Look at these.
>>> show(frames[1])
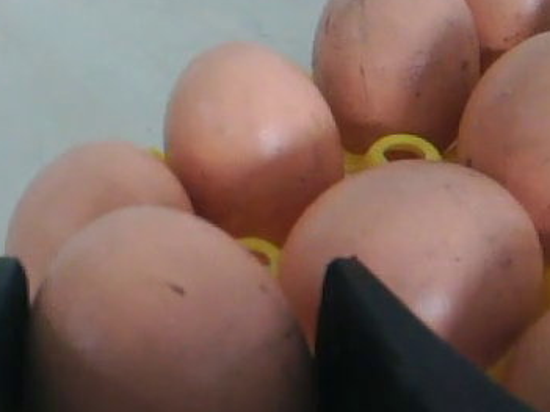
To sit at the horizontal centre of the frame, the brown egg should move right.
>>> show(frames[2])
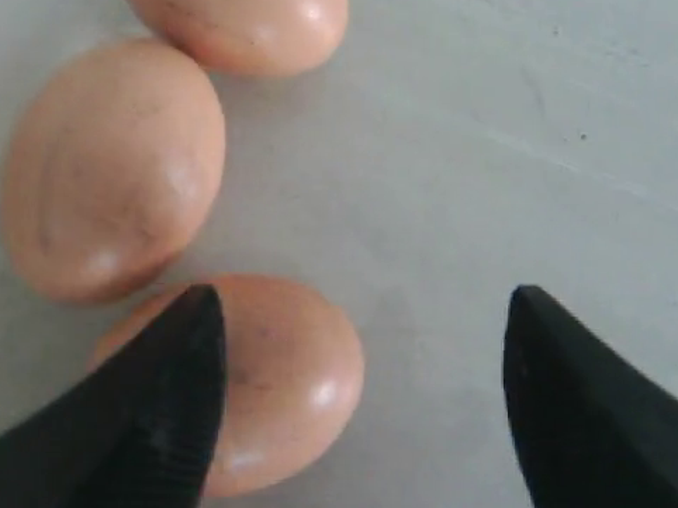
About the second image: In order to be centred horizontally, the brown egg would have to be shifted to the right.
